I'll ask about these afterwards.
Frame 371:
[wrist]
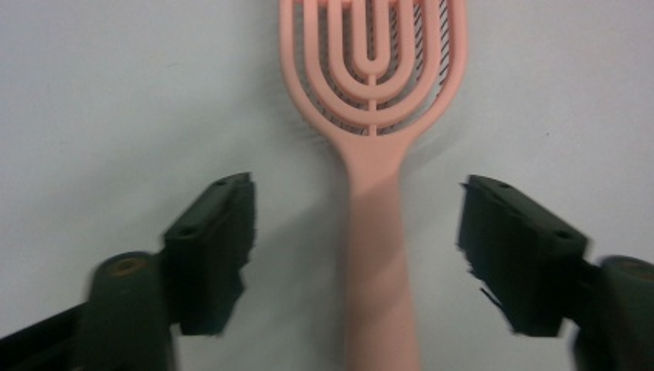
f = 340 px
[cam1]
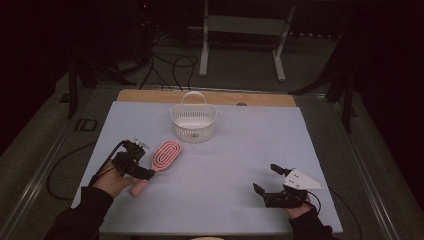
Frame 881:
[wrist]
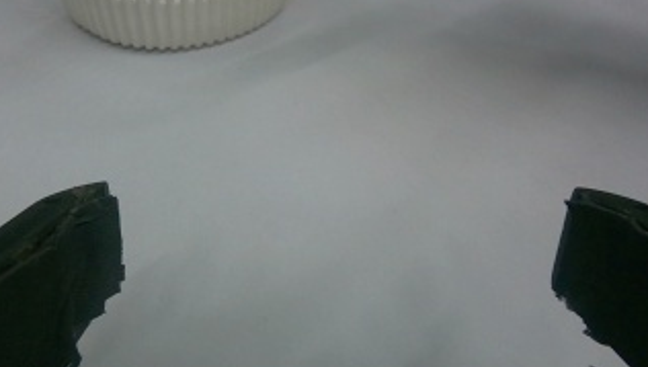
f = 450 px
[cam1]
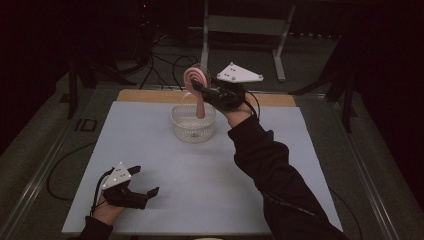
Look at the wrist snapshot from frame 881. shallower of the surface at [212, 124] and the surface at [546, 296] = surface at [546, 296]
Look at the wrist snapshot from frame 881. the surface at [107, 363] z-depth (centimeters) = 13.6
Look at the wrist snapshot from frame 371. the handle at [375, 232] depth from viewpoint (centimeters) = 12.7
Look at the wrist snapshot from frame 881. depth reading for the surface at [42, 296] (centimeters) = 6.1
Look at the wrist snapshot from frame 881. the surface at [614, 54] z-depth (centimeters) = 33.7
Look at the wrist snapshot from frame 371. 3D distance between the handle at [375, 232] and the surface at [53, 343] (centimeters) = 9.6
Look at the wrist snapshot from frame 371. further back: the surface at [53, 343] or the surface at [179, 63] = surface at [179, 63]
